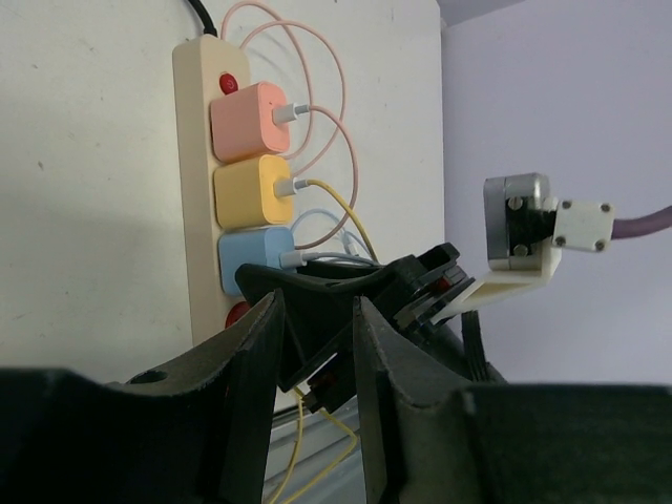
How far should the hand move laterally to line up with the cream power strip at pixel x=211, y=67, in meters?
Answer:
Looks like 0.080 meters to the left.
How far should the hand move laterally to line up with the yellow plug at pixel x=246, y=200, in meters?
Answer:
Looks like 0.050 meters to the left.
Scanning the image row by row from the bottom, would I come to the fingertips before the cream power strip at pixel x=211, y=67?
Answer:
Yes.
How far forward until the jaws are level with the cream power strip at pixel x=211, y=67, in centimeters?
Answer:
I'd say 19.0 centimeters.
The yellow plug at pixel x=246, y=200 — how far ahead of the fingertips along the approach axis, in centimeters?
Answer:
Still 10.6 centimeters.
